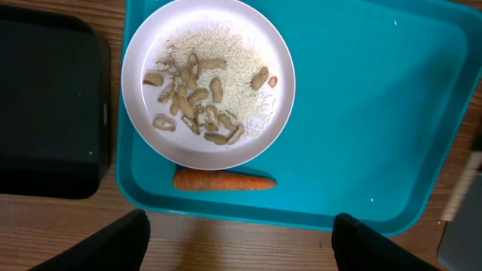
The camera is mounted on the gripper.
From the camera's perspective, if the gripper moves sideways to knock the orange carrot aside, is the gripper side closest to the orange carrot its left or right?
left
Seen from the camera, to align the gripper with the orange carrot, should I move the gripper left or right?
left
